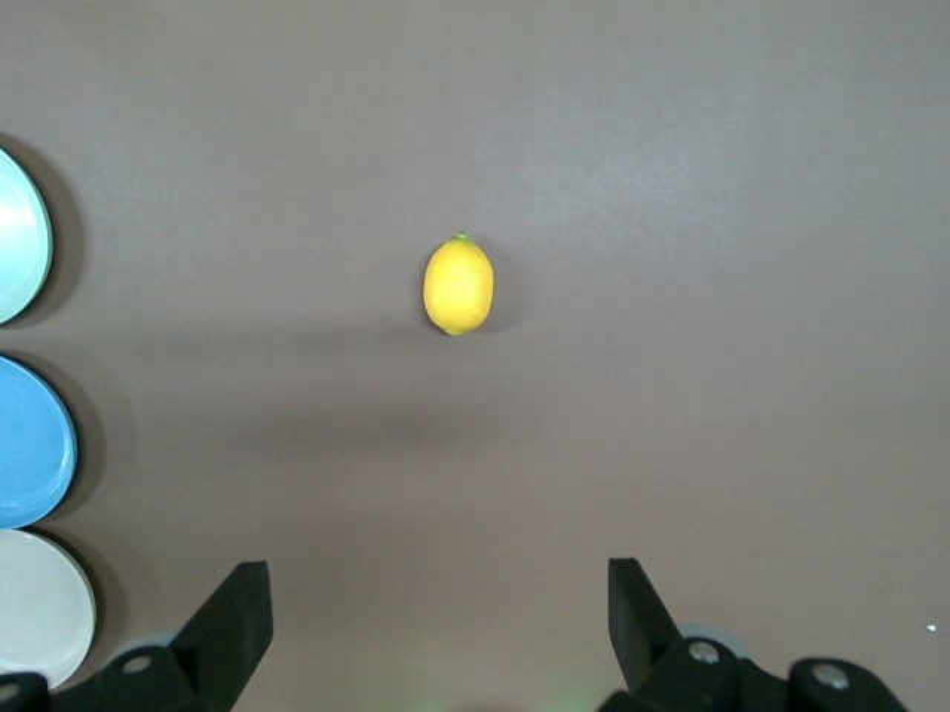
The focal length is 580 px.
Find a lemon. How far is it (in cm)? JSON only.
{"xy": [460, 278], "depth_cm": 52.5}
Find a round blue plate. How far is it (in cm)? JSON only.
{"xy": [37, 433], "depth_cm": 59.1}
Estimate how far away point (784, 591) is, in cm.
63.8
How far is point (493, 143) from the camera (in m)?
0.550
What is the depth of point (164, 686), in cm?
9.7
